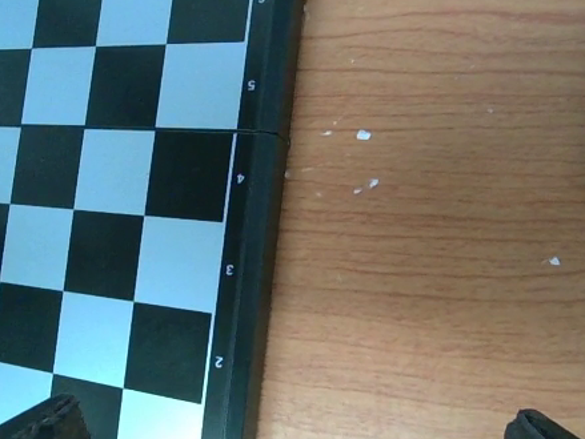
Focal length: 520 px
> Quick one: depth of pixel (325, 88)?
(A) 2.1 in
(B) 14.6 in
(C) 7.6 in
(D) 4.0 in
C
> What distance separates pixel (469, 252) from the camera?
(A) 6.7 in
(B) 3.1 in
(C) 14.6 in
A
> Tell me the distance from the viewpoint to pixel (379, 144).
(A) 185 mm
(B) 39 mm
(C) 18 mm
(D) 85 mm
A
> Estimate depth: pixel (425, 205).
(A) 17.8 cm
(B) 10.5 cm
A
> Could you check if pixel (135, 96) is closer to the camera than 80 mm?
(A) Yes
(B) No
B
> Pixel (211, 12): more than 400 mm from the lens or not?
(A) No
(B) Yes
A
